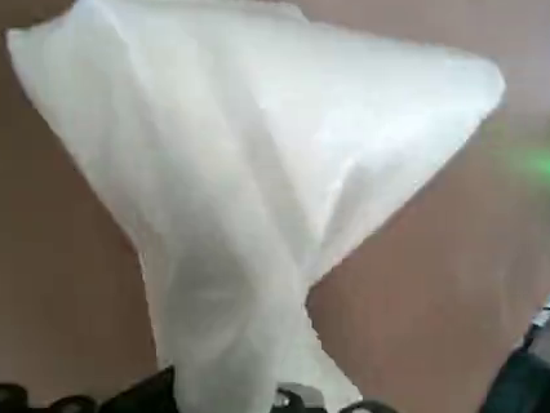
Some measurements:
Find the depth of the cloth at (233, 164). Answer: 130 mm
What's the distance from my viewpoint to the spot at (212, 220)? Answer: 130 mm
how far is the cloth at (233, 164) from the spot at (363, 274) in real life Answer: 371 mm
I want to know how far the spot at (71, 328) is from the camera. Answer: 300 mm
Which of the spot at (127, 239) and the spot at (363, 274) is at the front, depth-wise? Answer: The spot at (127, 239)
Of the two, the spot at (203, 356) and the spot at (529, 116), which one is farther back? Answer: The spot at (529, 116)
What distance is the spot at (325, 151) from the camera at? Answer: 140 mm
